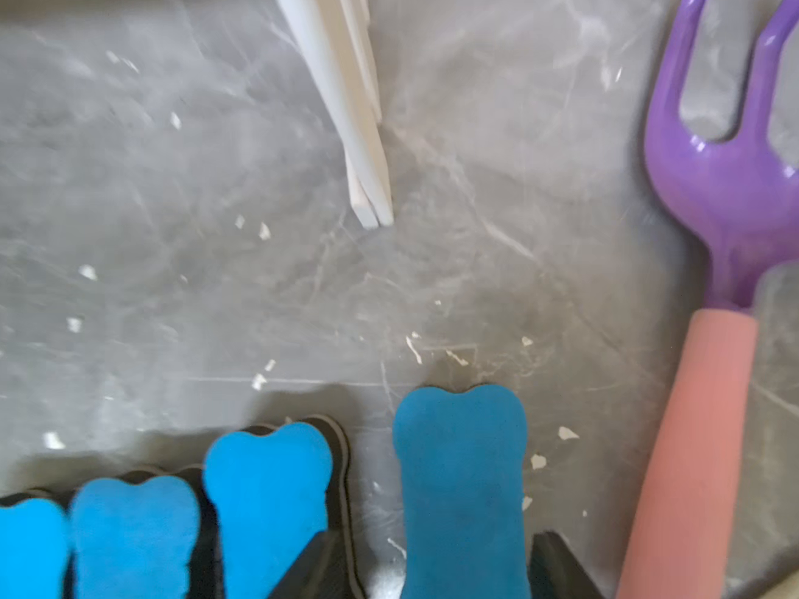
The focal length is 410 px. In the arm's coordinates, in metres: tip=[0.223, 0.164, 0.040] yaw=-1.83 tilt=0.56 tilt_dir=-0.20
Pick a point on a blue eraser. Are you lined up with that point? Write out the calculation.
Blue eraser: pixel (459, 435)
Where the gripper would land: (433, 521)
Offset right in the picture: about 0.008 m
Offset up in the picture: about 0.022 m
Picture right, in the arm's axes = (cos(yaw), sin(yaw)) = (cos(-1.83), sin(-1.83)) = (-0.256, -0.967)
Picture up, in the arm's axes = (-sin(yaw), cos(yaw)) = (0.967, -0.256)
Move = offset right * picture right + offset up * picture up = 0.008 * (-0.256, -0.967) + 0.022 * (0.967, -0.256) = (0.019, -0.013) m
Goal = tip + move = (0.223, 0.164) + (0.019, -0.013) = (0.242, 0.151) m
Length of the move = sqrt(0.019^2 + (-0.013)^2) = 0.023 m
Lined up (within 0.02 m)? 0.023 >= 0.02, so no
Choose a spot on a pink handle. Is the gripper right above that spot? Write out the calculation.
Pink handle: pixel (678, 544)
Where the gripper would land: (433, 521)
Offset right in the picture: about 0.070 m
Offset up in the picture: about -0.006 m
Picture right, in the arm's axes = (cos(yaw), sin(yaw)) = (cos(-1.83), sin(-1.83)) = (-0.256, -0.967)
Picture up, in the arm's axes = (-sin(yaw), cos(yaw)) = (0.967, -0.256)
Move = offset right * picture right + offset up * picture up = 0.070 * (-0.256, -0.967) + (-0.006) * (0.967, -0.256) = (-0.024, -0.066) m
Goal = tip + move = (0.223, 0.164) + (-0.024, -0.066) = (0.199, 0.098) m
Length of the move = sqrt((-0.024)^2 + (-0.066)^2) = 0.070 m
Lined up (within 0.02 m)? 0.070 >= 0.02, so no
